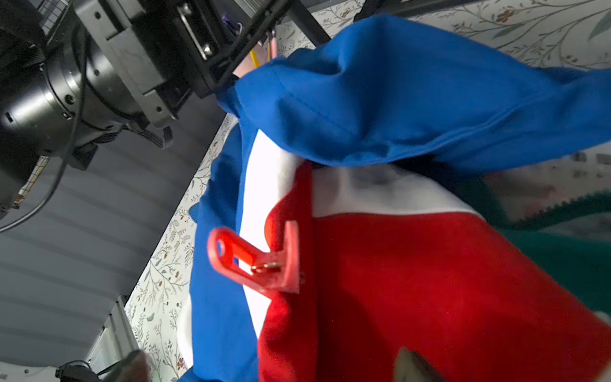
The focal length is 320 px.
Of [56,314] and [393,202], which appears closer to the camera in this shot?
[393,202]

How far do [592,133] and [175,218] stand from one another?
69.8 cm

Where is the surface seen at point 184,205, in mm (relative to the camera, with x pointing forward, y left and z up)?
(699, 273, -29)

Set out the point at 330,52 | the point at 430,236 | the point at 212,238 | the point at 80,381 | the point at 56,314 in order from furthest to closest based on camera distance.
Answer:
the point at 56,314
the point at 80,381
the point at 330,52
the point at 430,236
the point at 212,238

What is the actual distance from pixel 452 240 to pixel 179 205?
0.688 metres

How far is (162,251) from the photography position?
67.4 centimetres

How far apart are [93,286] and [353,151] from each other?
2.482 ft

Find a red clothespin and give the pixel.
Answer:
[253, 259]

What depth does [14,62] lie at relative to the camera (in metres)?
0.175

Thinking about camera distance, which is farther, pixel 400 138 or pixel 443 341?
pixel 400 138

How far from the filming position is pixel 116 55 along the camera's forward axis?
14.5 centimetres

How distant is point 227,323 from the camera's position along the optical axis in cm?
19.6

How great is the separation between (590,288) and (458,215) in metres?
0.053

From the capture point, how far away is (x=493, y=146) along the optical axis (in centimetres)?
15.5

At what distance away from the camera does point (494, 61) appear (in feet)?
0.489

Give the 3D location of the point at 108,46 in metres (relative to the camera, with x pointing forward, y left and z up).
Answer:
(0.143, 0.093, 0.063)

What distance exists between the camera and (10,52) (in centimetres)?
16.8

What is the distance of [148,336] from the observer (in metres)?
0.566
